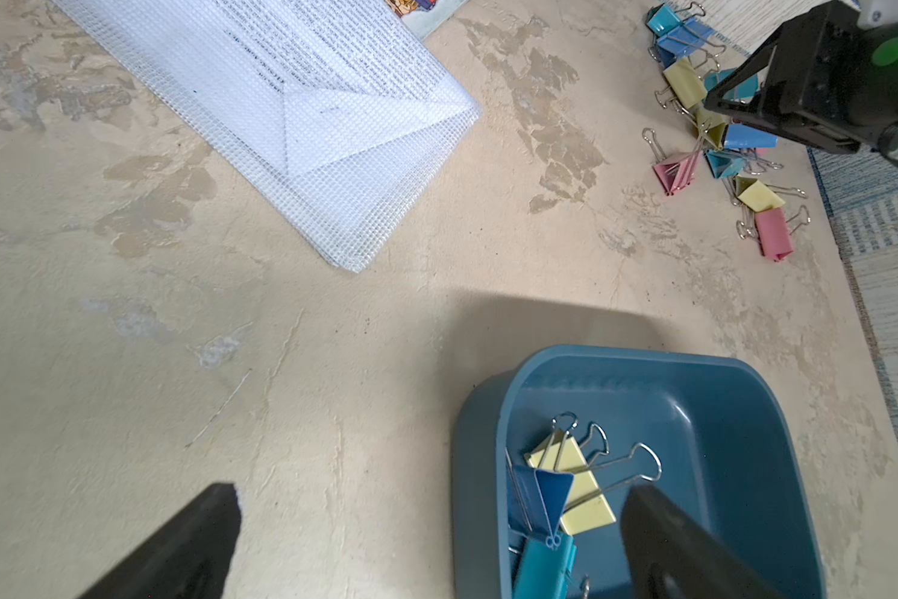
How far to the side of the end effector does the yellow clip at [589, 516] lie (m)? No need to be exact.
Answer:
0.09 m to the right.
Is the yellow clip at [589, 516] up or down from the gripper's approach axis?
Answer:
Down.
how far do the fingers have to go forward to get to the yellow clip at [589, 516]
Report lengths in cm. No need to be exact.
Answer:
9 cm.
